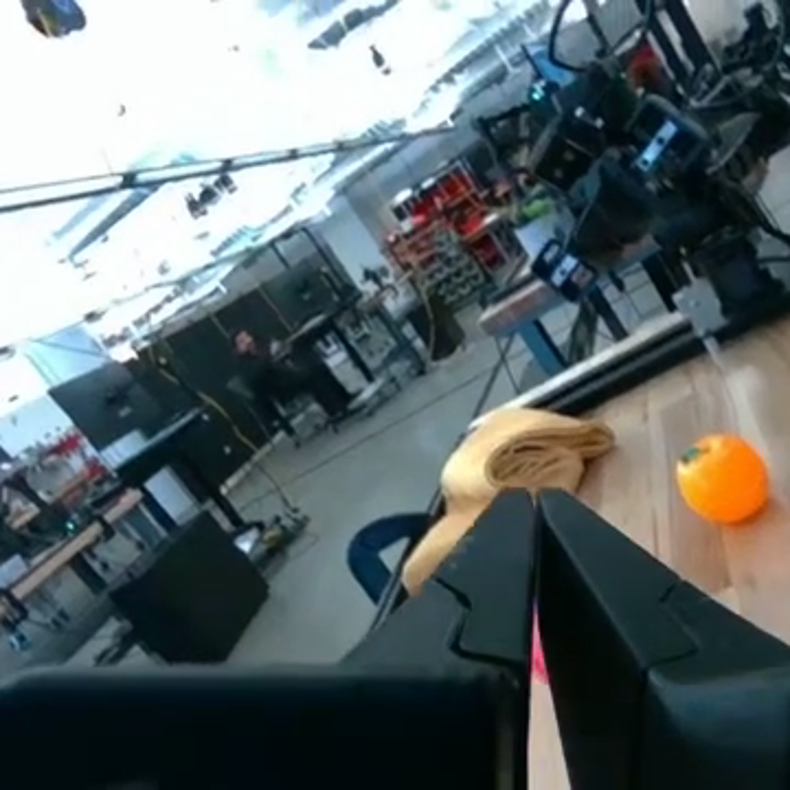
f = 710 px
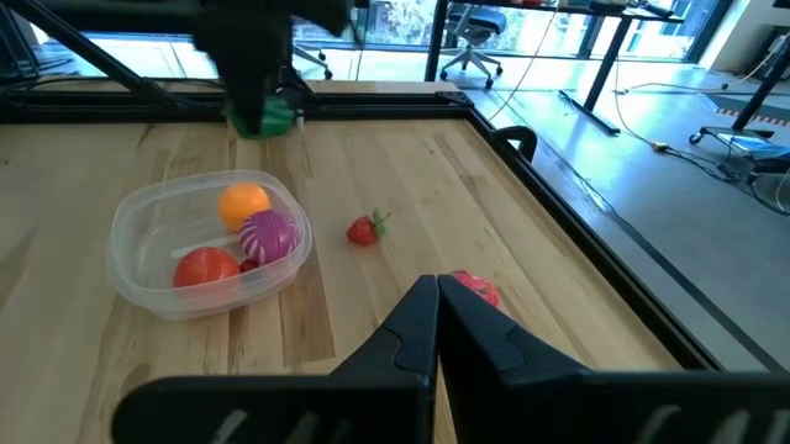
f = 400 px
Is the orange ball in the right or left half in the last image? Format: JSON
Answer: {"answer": "left"}
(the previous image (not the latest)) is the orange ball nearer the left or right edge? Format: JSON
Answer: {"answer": "right"}
